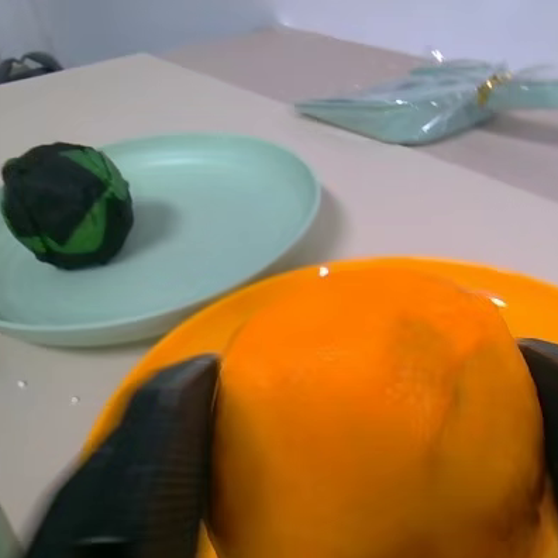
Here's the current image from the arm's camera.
Q: Suppose the orange at (x=375, y=522) was accidentally set down in the dark green-black ball at (x=68, y=200)'s spot. To return it, should it go left or right in this view?
A: Right.
Q: Tracing a straight line with your finger from the orange at (x=375, y=522) toward the dark green-black ball at (x=68, y=200), do you move right or left?
A: Left.
Q: Suppose a radar at the camera lens pinged once. Would the echo off the dark green-black ball at (x=68, y=200) arrive before the echo off the orange at (x=375, y=522)?
A: No.
Q: Stretching a string straight from the camera to each, which of the orange at (x=375, y=522) or the dark green-black ball at (x=68, y=200) needs less string?
A: The orange.
